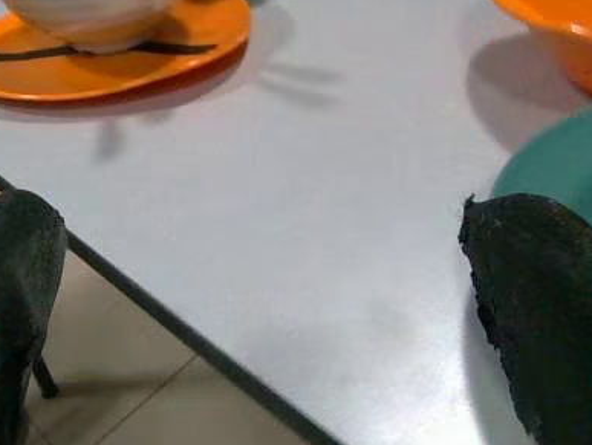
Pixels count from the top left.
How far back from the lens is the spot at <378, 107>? 36.0 cm
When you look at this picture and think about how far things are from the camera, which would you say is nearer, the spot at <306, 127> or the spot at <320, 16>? The spot at <306, 127>
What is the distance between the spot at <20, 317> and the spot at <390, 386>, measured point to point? 16.5 cm
